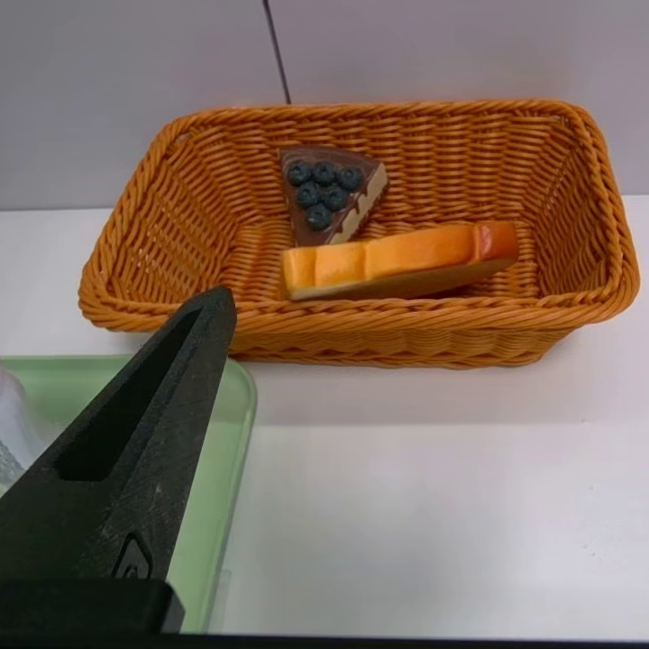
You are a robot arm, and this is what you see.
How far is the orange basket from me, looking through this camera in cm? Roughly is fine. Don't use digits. Forty-two centimetres.
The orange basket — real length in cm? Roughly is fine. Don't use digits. Thirty centimetres.
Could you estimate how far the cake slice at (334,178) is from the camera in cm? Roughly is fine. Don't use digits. Thirty-eight centimetres.
